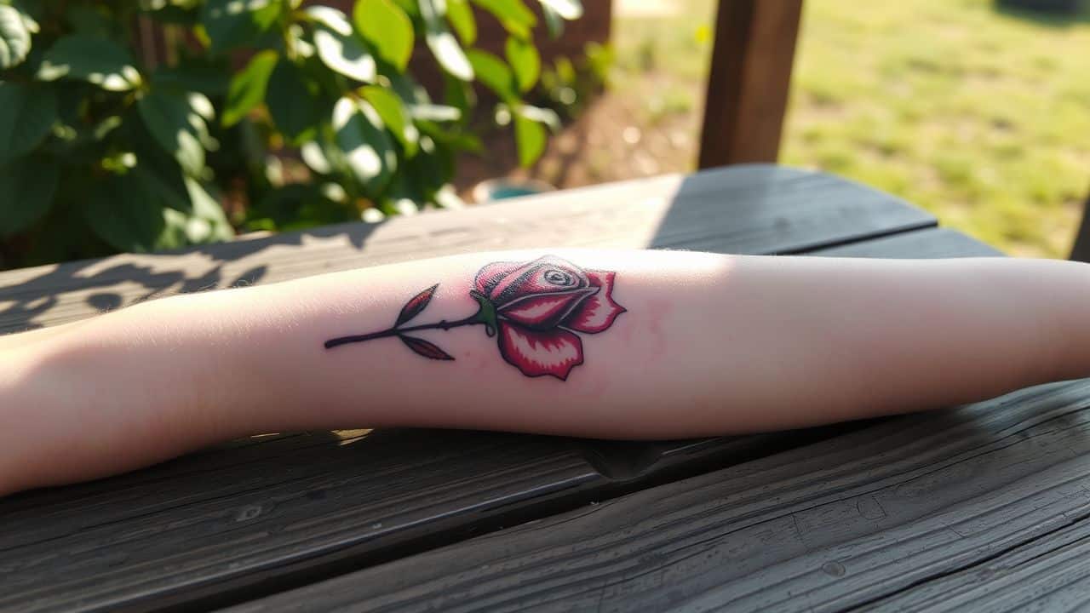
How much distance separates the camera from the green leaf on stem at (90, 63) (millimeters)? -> 974 mm
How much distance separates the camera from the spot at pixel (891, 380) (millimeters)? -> 750 mm
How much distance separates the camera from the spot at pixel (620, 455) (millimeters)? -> 750 mm
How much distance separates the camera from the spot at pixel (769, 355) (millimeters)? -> 739 mm
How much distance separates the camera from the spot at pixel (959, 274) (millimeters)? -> 770 mm
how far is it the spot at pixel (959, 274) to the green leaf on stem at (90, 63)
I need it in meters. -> 0.703 m
